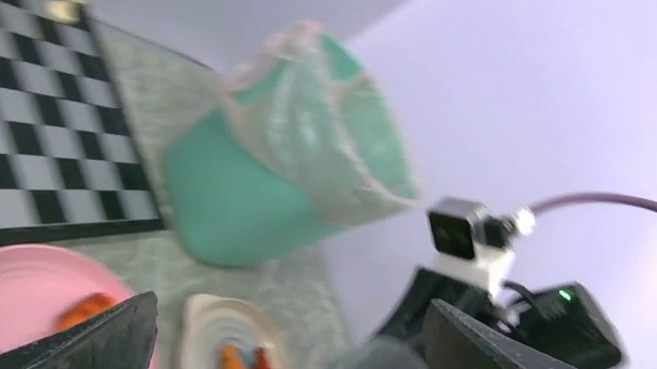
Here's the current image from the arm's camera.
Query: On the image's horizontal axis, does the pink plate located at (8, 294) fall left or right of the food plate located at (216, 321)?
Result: Left
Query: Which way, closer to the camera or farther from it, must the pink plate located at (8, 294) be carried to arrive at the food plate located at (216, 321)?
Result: Farther
